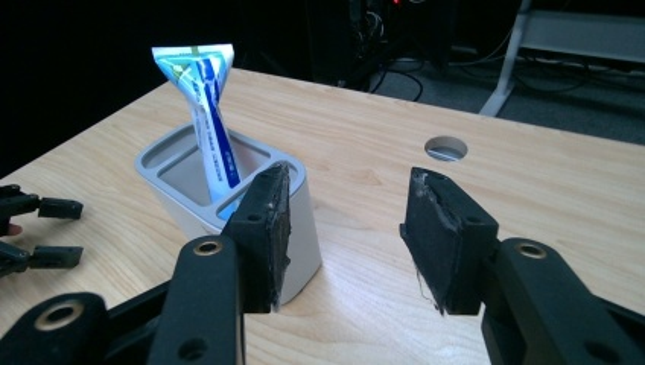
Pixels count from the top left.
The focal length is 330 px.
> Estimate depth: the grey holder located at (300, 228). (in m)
0.247 m
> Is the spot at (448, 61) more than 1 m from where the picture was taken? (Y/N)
Y
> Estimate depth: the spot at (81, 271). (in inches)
13.4 in
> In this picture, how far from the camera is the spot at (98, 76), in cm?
91.3 cm
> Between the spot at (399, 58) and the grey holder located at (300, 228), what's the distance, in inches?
79.2 in
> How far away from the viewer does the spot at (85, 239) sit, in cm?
37.3 cm
